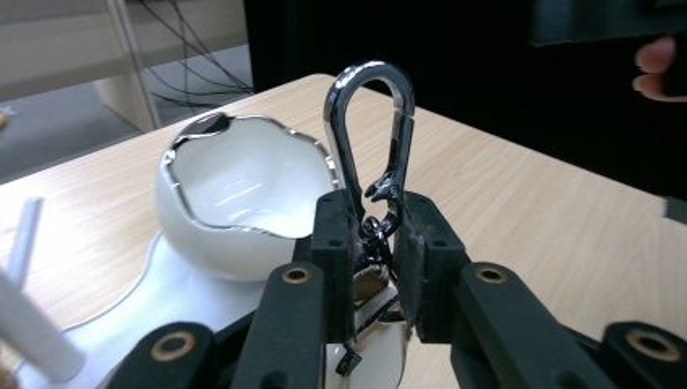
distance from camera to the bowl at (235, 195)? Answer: 0.297m
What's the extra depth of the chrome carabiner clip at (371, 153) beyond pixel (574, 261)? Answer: 0.138m
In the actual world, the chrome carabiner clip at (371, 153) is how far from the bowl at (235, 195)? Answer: 0.212m
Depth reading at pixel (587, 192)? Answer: 0.402m
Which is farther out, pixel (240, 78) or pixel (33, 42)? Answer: Pixel (240, 78)
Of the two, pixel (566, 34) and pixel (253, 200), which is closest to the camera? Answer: Pixel (566, 34)
